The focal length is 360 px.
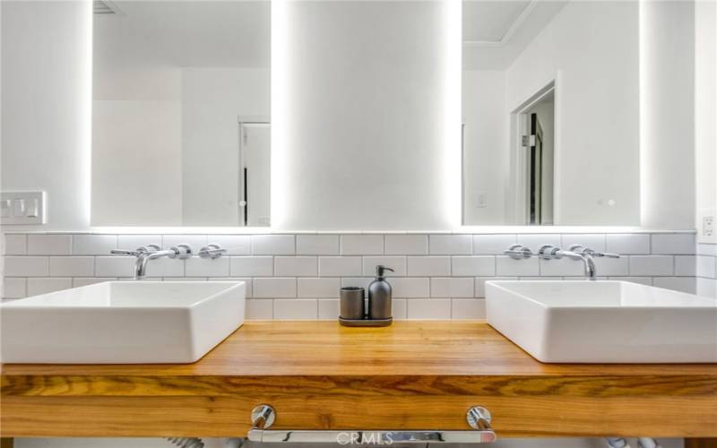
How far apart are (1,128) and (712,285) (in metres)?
2.57

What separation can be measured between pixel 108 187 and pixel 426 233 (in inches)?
46.7

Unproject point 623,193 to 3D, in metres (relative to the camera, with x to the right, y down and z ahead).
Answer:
(1.00, -0.11, 1.34)

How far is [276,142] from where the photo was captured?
131cm

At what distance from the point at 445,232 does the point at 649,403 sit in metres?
0.70

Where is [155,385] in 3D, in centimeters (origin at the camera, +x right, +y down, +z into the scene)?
(-44, 35, 77)

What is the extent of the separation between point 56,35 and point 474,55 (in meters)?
1.54

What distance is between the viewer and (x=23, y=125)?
129 centimetres

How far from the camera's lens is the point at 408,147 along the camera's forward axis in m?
1.29

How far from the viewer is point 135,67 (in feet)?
4.47

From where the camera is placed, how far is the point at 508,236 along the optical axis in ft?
4.25

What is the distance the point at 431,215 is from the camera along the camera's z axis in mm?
1302

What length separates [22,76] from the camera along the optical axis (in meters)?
1.29

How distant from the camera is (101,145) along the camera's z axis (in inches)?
52.5

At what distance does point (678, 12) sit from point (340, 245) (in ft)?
4.94

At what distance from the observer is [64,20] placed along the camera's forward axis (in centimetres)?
131

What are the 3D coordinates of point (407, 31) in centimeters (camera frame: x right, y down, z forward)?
(18, -69, 128)
